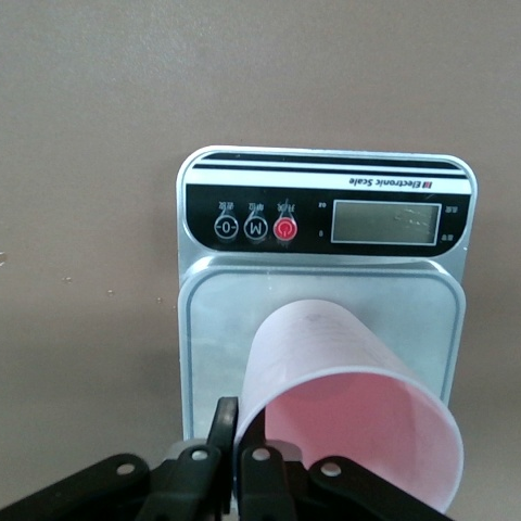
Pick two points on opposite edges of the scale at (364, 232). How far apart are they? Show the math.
Physical size ≈ 15.0 cm
Edge pixels: (180, 292), (462, 292)
Size in pixels = 462 - 180 = 282 px
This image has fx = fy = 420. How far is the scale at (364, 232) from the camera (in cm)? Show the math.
Distance = focal length · physical size / size in pixels = 420 · 15.0 / 282 = 22.3 cm
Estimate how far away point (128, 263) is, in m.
0.235
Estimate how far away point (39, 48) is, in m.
0.200
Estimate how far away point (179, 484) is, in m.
0.100
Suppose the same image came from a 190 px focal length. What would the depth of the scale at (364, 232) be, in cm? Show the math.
Distance = focal length · physical size / size in pixels = 190 · 15.0 / 282 = 10.1 cm
